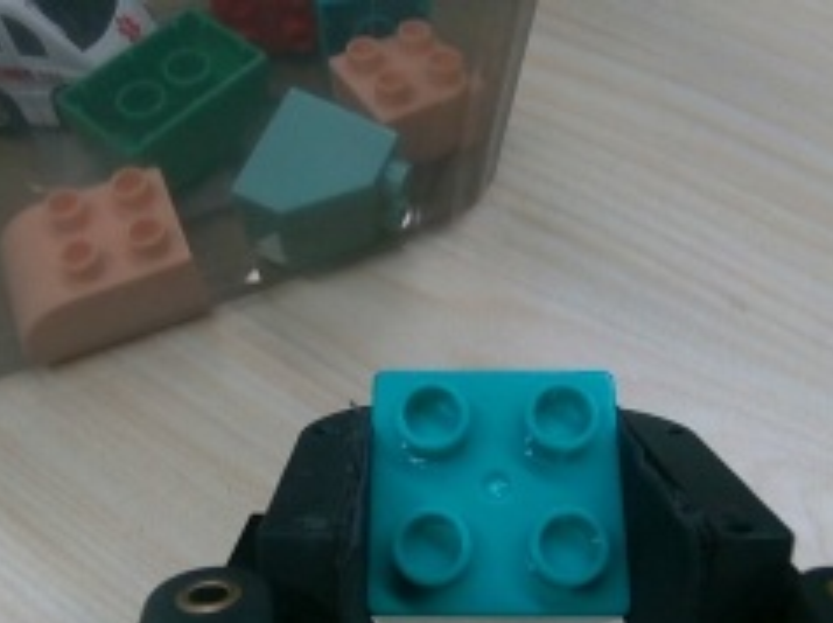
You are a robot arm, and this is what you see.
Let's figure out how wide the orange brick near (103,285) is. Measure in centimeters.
It's about 4.5cm across.

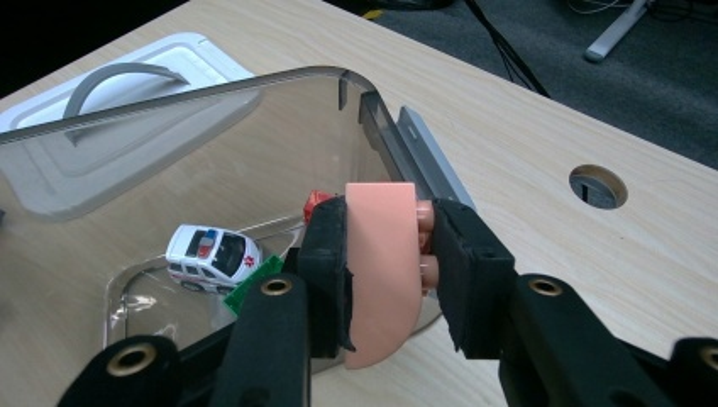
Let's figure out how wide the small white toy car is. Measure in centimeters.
It's about 6.2cm across.

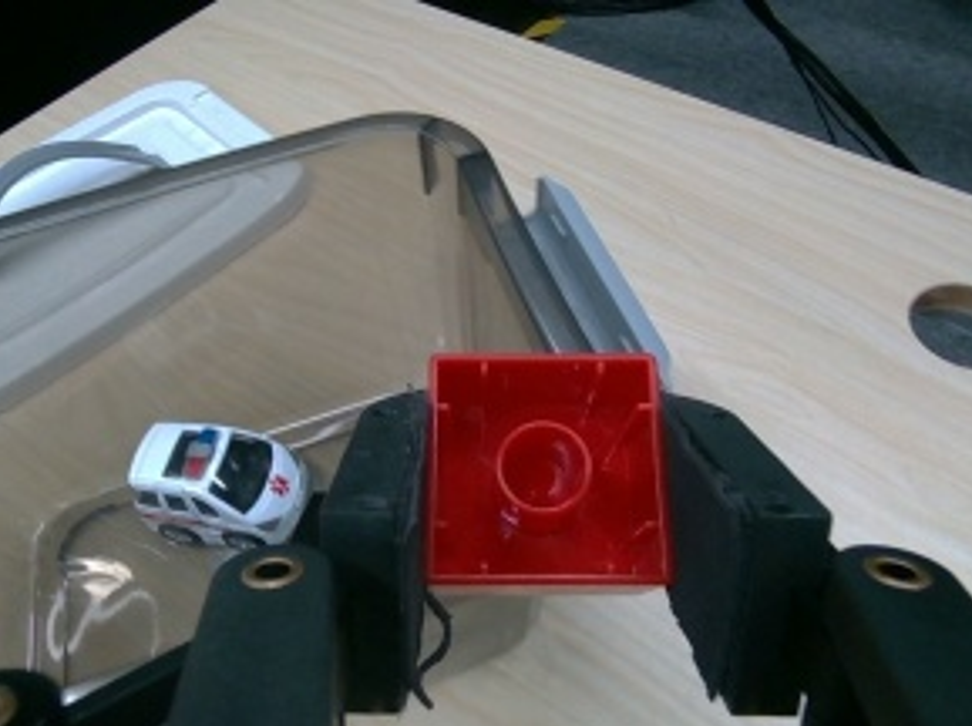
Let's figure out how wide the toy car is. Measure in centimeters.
It's about 4.6cm across.

